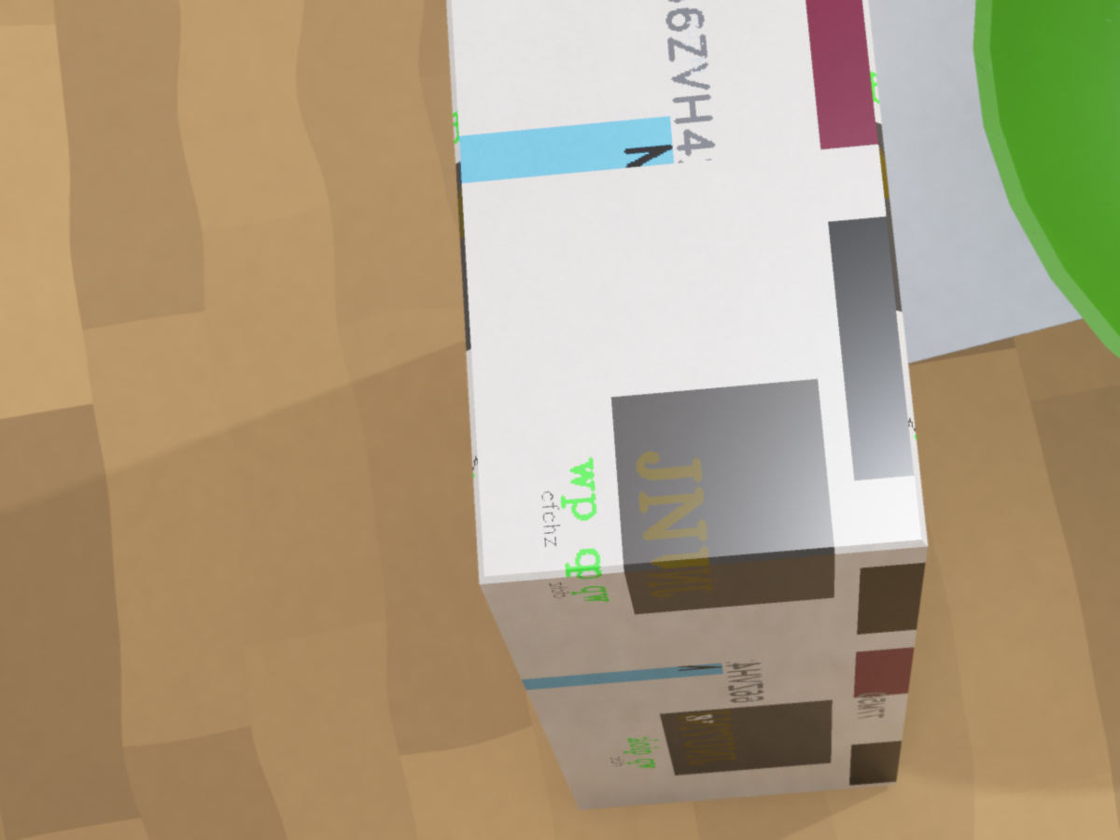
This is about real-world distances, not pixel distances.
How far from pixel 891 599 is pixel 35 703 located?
0.690ft

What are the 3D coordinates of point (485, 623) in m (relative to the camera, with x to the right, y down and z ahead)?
(-0.014, 0.039, 0.537)

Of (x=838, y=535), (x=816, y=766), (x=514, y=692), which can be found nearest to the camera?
(x=838, y=535)

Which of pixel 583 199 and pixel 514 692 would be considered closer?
pixel 583 199

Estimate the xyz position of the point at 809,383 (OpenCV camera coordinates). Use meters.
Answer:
(0.033, -0.005, 0.374)

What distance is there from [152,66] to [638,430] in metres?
0.238

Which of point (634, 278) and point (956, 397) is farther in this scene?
point (956, 397)

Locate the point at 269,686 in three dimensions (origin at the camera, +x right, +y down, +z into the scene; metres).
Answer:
(-0.055, 0.051, 0.537)

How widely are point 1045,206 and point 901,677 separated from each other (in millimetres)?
113

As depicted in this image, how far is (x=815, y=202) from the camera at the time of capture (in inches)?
15.03

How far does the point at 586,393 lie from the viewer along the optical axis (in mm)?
376

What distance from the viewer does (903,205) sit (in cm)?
55.6

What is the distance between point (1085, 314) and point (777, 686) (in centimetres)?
9.8

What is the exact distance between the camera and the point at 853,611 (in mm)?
396

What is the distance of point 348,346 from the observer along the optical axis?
557 mm

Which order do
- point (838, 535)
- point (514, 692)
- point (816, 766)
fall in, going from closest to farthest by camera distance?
point (838, 535) < point (816, 766) < point (514, 692)

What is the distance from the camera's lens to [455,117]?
0.391 meters

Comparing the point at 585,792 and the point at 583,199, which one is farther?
the point at 585,792

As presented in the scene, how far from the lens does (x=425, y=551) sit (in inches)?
21.36

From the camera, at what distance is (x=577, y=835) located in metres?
0.523

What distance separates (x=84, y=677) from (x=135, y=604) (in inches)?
0.67

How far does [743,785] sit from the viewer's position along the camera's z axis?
51.1 centimetres

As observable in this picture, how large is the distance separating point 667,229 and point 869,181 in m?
0.028
